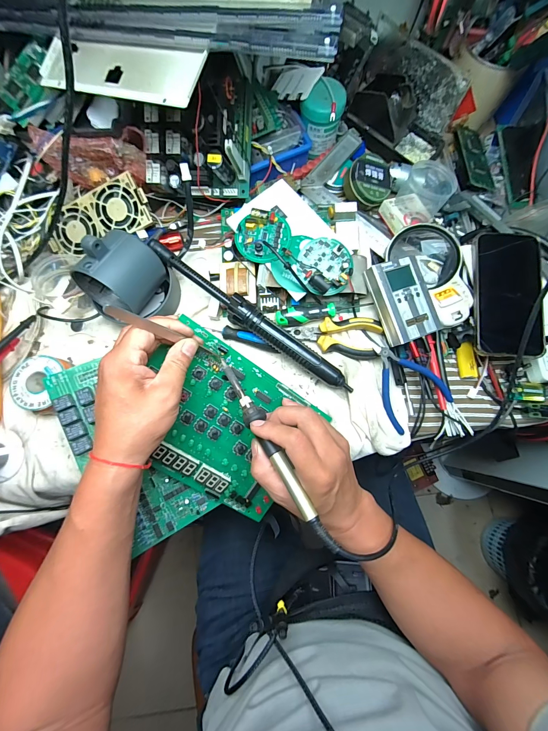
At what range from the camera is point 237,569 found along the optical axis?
45.8cm

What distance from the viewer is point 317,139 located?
0.443m

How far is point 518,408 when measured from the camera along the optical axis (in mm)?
404

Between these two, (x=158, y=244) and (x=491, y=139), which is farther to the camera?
(x=491, y=139)

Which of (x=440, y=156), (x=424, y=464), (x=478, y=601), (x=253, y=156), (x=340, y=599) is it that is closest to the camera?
(x=478, y=601)

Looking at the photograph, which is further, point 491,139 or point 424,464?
point 424,464

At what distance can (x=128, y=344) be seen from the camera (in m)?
0.251

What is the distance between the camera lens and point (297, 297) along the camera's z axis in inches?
15.16

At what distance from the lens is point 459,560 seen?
0.978m

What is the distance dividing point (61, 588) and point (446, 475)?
108.1 centimetres

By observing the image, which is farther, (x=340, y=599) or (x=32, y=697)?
(x=340, y=599)

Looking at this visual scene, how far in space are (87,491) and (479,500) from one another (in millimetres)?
1176

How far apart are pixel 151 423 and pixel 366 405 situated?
0.254 m

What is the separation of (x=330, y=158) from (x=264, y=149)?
0.332 feet

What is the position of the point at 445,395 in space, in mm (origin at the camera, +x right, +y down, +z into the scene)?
(218, 38, 380)

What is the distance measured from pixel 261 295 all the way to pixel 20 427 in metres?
0.354

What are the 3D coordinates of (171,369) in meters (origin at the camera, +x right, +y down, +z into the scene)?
(-0.094, 0.004, 0.275)

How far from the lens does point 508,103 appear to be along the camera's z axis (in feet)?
1.444

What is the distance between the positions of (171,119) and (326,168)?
0.216 m

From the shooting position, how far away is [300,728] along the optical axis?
24.8 cm

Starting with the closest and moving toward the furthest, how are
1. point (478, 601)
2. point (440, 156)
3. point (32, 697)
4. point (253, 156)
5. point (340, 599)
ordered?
1. point (32, 697)
2. point (478, 601)
3. point (340, 599)
4. point (253, 156)
5. point (440, 156)

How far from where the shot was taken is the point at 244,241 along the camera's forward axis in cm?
38.3

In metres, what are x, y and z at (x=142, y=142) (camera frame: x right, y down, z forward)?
(-0.159, -0.270, 0.362)
